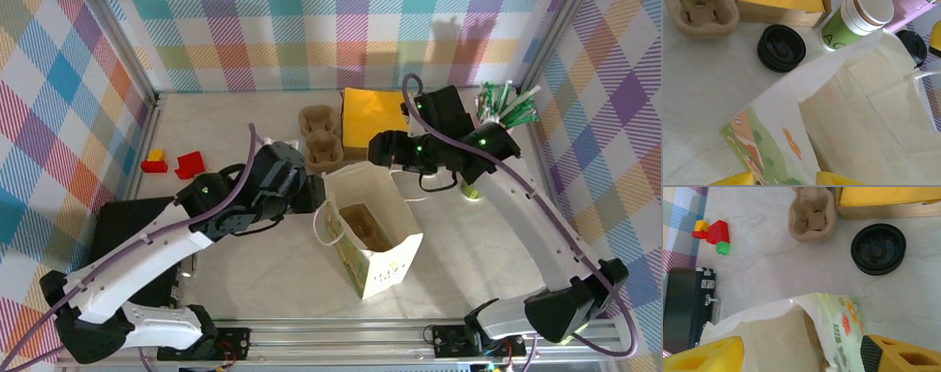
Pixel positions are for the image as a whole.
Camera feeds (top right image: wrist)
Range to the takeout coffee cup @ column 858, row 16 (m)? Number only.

0.370

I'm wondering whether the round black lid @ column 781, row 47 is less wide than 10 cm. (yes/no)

Yes.

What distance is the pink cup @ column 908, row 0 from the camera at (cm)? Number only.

43.5

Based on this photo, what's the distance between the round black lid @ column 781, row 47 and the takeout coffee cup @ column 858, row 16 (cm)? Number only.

14.9

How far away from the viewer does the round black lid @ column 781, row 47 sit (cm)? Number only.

40.6

